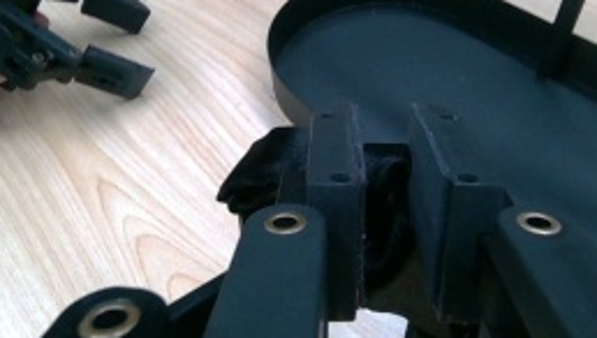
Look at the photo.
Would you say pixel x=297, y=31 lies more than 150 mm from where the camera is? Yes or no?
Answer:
yes
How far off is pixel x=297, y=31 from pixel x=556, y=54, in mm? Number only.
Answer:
168
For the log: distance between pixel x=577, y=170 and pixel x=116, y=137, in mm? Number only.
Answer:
258
